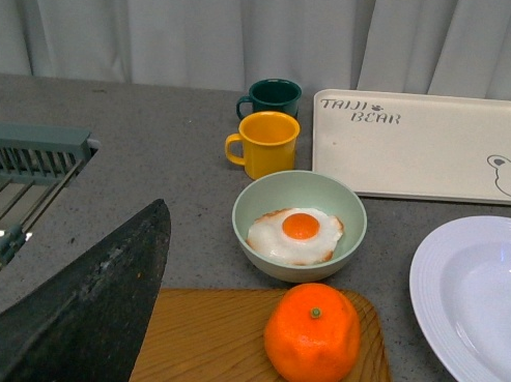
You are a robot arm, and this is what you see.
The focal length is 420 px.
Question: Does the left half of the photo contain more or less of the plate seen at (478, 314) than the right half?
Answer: less

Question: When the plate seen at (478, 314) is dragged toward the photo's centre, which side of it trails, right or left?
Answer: right

